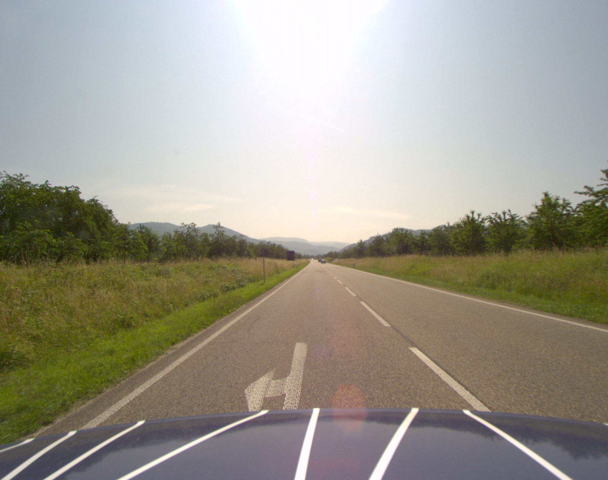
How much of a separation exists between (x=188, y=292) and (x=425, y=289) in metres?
11.1

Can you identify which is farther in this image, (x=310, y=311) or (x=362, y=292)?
(x=362, y=292)

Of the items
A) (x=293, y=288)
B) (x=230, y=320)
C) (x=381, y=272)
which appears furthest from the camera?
(x=381, y=272)

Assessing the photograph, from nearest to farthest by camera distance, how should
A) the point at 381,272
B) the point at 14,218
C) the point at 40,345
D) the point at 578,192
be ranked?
1. the point at 40,345
2. the point at 578,192
3. the point at 381,272
4. the point at 14,218

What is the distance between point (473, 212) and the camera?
32.5 m

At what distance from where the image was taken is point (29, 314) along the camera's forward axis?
6213mm

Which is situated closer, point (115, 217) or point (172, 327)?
point (172, 327)

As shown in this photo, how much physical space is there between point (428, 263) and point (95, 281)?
22.2 meters

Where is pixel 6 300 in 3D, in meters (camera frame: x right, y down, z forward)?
(-6.32, 1.32, 6.43)

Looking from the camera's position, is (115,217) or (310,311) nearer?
(310,311)

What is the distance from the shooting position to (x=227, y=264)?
2259 cm

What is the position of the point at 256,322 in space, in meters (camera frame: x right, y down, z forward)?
(-1.32, 2.36, 8.19)

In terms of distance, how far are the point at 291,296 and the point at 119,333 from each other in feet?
26.0

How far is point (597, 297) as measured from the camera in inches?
328

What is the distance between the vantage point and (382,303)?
10723 millimetres

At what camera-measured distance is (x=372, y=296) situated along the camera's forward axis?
12861 millimetres

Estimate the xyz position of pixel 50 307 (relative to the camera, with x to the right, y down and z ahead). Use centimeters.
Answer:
(-522, 142, 619)

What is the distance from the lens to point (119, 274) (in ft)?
32.6

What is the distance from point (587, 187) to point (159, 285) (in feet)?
91.2

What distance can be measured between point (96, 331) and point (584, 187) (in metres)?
28.9

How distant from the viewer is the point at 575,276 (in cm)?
989

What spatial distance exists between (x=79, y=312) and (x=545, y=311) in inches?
475

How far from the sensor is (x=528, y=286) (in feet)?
35.8
